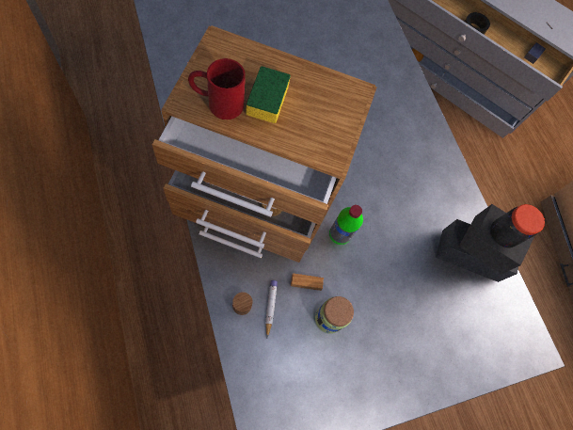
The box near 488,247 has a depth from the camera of 1.116 metres.
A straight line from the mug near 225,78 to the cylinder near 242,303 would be 0.545 metres long.
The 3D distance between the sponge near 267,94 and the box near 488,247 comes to 0.670 metres.
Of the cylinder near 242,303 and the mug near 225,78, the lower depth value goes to the mug.
